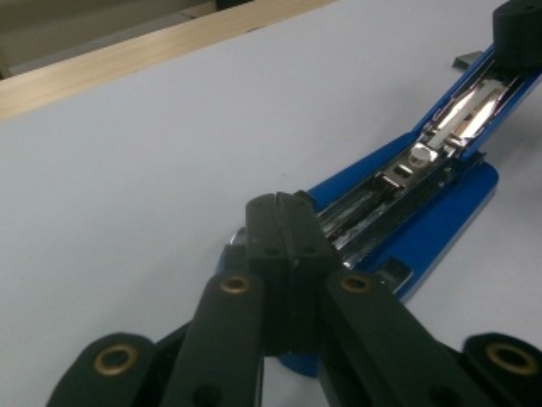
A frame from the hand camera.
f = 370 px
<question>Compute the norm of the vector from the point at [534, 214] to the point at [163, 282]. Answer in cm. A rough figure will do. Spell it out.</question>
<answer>Sixteen centimetres</answer>
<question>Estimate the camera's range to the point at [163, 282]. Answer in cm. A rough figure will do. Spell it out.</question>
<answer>Fourteen centimetres</answer>
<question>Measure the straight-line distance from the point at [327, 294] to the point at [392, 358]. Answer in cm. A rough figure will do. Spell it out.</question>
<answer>Two centimetres</answer>
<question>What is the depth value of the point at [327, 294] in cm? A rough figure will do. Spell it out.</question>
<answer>Seven centimetres</answer>
